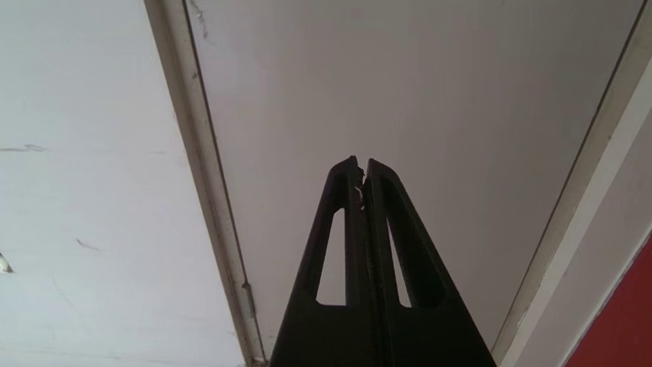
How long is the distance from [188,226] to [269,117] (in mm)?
239

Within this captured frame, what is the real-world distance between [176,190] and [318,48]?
304 millimetres

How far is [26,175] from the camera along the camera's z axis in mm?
658

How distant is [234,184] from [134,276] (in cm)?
29.7

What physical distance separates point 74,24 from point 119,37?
0.169 feet

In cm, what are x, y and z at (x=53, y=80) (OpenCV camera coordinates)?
(-34.8, -13.2, 55.1)

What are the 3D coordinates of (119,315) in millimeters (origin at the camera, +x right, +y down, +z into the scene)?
(-426, 273, 887)

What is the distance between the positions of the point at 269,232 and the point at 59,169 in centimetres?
33.4

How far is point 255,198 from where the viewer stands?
27.44 inches

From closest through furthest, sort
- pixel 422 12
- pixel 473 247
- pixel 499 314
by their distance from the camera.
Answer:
pixel 422 12
pixel 473 247
pixel 499 314

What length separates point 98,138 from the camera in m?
0.605

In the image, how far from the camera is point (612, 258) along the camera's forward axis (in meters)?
0.668

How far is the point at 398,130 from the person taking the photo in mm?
598

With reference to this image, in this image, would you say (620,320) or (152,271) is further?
(152,271)

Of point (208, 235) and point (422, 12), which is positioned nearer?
point (422, 12)

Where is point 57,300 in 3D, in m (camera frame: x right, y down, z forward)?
(-0.547, 0.239, 0.872)

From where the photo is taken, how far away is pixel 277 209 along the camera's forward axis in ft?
2.325

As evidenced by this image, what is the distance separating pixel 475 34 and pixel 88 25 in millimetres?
451

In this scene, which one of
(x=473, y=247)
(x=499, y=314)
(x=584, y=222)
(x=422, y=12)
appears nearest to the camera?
(x=422, y=12)

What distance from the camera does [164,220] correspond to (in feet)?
2.293

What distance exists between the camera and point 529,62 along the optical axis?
527 mm

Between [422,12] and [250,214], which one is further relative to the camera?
[250,214]

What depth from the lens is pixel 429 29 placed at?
1.678ft
